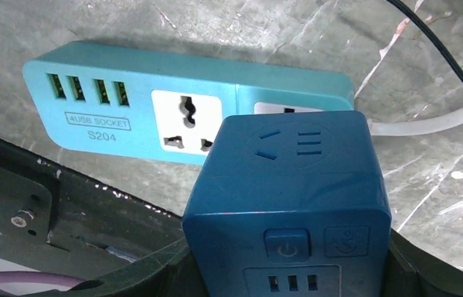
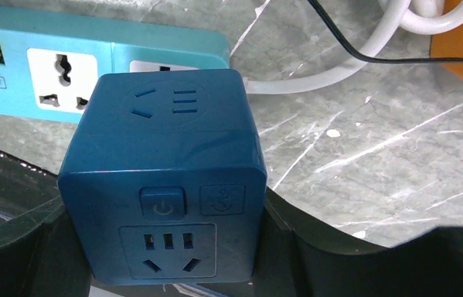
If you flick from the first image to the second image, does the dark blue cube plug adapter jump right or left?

Left

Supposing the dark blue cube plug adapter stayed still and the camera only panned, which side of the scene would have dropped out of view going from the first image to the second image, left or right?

Left

